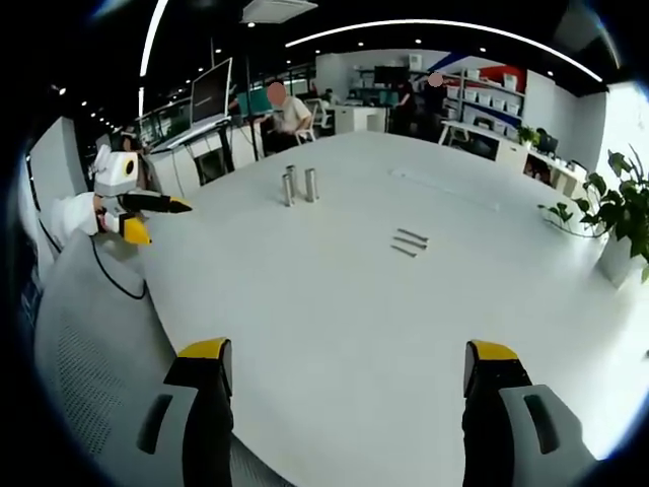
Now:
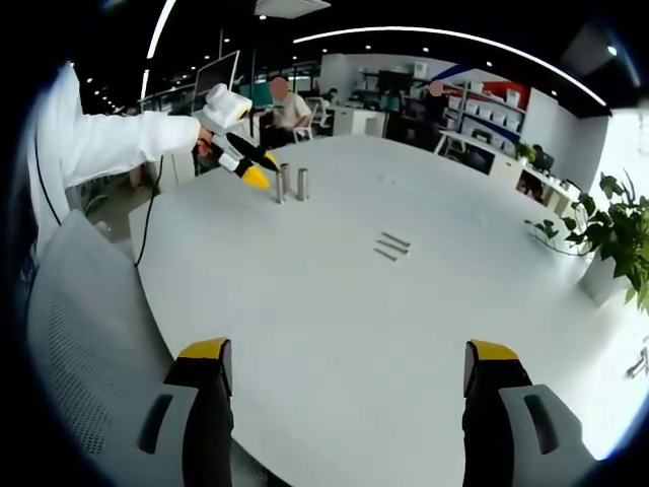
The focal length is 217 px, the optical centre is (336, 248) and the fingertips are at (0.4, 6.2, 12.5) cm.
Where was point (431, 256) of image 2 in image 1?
[447, 249]
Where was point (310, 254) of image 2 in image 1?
[325, 256]
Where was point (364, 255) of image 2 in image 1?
[380, 253]
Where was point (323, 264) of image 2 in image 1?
[339, 266]
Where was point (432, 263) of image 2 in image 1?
[450, 256]
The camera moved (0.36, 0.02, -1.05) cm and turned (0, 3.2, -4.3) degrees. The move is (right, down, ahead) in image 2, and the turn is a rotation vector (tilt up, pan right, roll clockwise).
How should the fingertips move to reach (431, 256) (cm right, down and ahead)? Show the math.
In image 1: (447, 249)
Lens distortion: small
Corrected for the turn = (447, 249) rotated by (0, -3.2, 4.3) degrees = (432, 257)
Disparity in x = 432 - 431 = 1 px, too small to triangulate
Depth ≈ 32.2 cm
Right of the camera ≈ 15.1 cm
Down from the camera ≈ 1.2 cm
Offset = (right, down, depth) - fingertips = (15.1, 1.2, 32.2) - (0.4, 6.2, 12.5) = (14.7, -5.0, 19.7) cm
Would closing now pinch that exact spot? no
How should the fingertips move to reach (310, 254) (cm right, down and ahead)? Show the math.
In image 1: (325, 256)
Lens distortion: small
Corrected for the turn = (325, 256) rotated by (0, -3.2, 4.3) degrees = (312, 255)
Disparity in x = 312 - 310 = 2 px, too small to triangulate
Depth ≈ 30.7 cm
Right of the camera = (x - centre x) × depth / focal length = (310 - 336) × 30.7 / 217 = -3.7 cm
Down from the camera = (y - centre y) × depth / focal length = (254 - 248) × 30.7 / 217 = 0.8 cm
Offset = (right, down, depth) - fingertips = (-3.7, 0.8, 30.7) - (0.4, 6.2, 12.5) = (-4.1, -5.4, 18.2) cm
Would closing now pinch that exact spot? no
